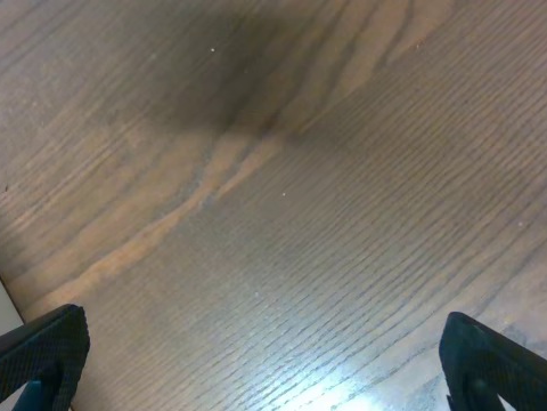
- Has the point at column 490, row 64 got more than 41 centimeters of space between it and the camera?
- No
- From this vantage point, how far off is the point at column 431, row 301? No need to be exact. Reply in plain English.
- The distance from the camera to the point at column 431, row 301 is 24 centimeters.
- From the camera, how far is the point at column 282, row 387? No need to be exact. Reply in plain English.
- The range from the camera to the point at column 282, row 387 is 25 centimeters.
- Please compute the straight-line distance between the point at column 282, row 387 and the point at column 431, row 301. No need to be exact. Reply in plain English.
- Measured point to point, the point at column 282, row 387 and the point at column 431, row 301 are 12 centimeters apart.
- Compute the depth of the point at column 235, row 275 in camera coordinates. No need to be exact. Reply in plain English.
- The distance from the camera to the point at column 235, row 275 is 26 centimeters.
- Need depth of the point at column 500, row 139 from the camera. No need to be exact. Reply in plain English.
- The distance from the camera to the point at column 500, row 139 is 25 centimeters.
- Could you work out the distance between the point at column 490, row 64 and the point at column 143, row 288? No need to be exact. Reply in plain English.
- The estimated distance from the point at column 143, row 288 to the point at column 490, row 64 is 29 centimeters.
